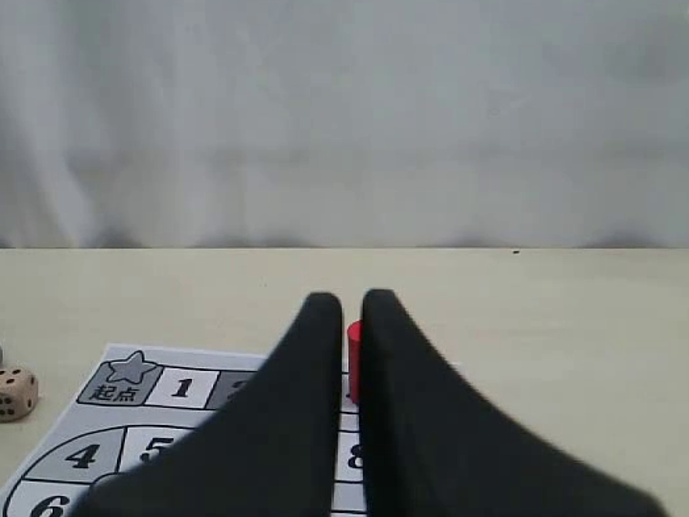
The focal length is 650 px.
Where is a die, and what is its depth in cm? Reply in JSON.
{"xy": [9, 392], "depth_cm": 46.3}
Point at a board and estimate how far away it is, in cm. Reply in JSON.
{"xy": [136, 425], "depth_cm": 46.2}
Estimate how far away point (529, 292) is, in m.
0.624
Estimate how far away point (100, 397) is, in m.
0.492
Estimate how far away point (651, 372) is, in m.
0.503
